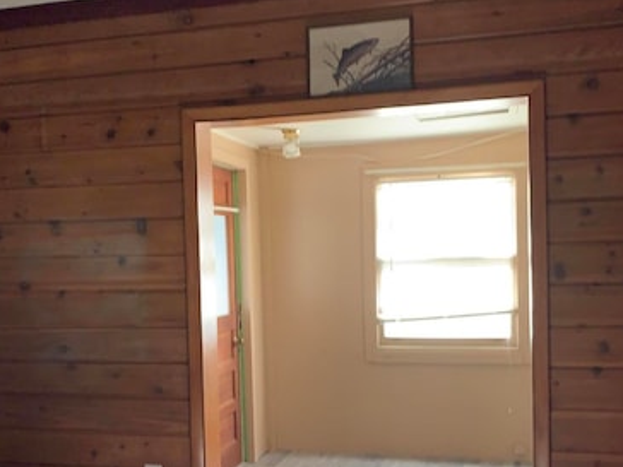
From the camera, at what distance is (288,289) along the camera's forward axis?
5712mm

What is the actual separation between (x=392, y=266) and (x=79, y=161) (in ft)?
8.60

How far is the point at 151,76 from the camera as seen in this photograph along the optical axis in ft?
12.0

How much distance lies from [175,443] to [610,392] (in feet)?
6.40

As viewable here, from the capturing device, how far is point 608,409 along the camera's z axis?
319 cm

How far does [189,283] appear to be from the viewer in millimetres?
3620

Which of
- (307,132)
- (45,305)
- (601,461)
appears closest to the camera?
(601,461)

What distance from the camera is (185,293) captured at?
363cm

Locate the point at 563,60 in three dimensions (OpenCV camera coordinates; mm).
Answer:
(1030, -705, 3251)

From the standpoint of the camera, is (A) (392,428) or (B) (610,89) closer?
(B) (610,89)

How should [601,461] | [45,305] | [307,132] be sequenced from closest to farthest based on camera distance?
[601,461] → [45,305] → [307,132]

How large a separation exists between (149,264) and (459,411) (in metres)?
2.69

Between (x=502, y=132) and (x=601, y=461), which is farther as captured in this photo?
(x=502, y=132)

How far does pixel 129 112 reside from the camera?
3.69m

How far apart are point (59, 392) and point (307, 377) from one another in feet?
7.49

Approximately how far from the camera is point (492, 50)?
3.32 meters

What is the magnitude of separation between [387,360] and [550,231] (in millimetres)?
2493

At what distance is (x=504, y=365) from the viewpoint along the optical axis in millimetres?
5303

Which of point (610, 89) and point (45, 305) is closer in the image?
point (610, 89)

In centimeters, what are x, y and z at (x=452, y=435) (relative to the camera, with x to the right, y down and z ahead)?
(98, 140, 534)

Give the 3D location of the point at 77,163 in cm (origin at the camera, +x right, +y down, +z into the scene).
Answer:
(-115, -34, 374)

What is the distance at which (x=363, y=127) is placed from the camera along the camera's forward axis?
492cm

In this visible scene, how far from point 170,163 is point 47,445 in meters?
1.55
